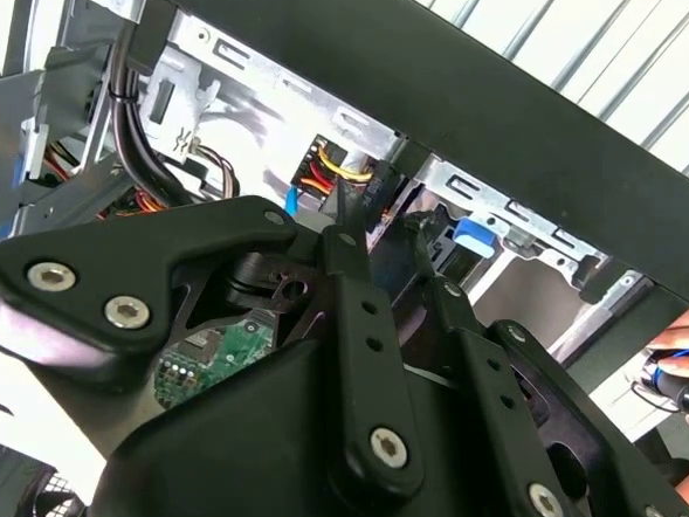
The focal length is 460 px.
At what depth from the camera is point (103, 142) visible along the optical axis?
0.235 meters

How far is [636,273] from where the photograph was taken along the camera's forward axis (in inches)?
7.18

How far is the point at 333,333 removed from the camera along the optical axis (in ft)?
0.279

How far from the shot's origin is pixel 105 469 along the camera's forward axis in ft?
0.184

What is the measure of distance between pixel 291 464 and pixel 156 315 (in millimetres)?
30

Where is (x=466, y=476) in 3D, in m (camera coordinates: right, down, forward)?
(0.020, 0.036, 0.076)

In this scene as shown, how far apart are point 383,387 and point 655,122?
0.342 metres

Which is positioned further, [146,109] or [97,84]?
[97,84]

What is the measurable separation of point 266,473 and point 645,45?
1.161 ft

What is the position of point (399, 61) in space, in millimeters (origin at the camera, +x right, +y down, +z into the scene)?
(17, -62, 144)

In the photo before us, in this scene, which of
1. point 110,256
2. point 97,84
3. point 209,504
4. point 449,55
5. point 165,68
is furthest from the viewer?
point 97,84

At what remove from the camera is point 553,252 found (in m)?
0.189

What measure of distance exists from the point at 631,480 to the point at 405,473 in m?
0.052

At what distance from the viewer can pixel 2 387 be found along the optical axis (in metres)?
0.071

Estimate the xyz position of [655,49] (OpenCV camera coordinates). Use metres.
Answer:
(0.201, -0.135, 0.298)

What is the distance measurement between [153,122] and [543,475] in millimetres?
268

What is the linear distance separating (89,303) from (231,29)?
10.9 cm

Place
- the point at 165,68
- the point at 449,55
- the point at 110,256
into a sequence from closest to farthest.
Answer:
1. the point at 110,256
2. the point at 449,55
3. the point at 165,68

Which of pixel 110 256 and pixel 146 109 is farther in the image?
pixel 146 109

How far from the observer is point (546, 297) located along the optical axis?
0.241 metres

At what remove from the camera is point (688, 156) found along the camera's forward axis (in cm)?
32.9

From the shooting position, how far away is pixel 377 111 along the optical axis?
15.1 cm
